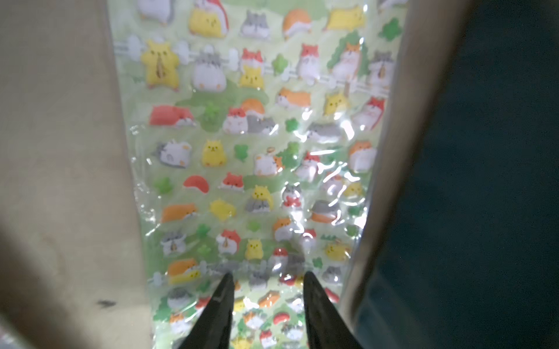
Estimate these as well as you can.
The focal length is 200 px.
The straight-line distance between the gripper tips and the green hamster sheet seen at (x=257, y=151) is 0.060 m.
